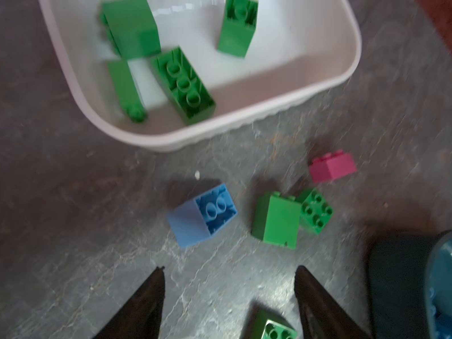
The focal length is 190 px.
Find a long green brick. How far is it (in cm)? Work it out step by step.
Pixel: (119, 70)
Edges: (116, 95), (135, 87)
Size in the image = √((135 - 116)² + (95 - 87)²) = 21 px
Real size ≈ 1.6 cm
Depth = focal length × real size / size in the image = 190 × 1.6 / 21 = 14.5 cm
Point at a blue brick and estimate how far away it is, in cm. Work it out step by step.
Pixel: (202, 215)
Edges: (173, 232), (233, 202)
Size in the image = √((233 - 173)² + (232 - 202)²) = 67 px
Real size ≈ 6.0 cm
Depth = focal length × real size / size in the image = 190 × 6.0 / 67 = 17.0 cm
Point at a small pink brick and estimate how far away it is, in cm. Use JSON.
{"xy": [331, 167], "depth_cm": 19.2}
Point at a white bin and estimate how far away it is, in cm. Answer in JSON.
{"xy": [303, 55], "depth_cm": 23.6}
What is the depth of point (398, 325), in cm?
17.3
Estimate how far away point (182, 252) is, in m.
0.179
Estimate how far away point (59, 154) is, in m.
0.170
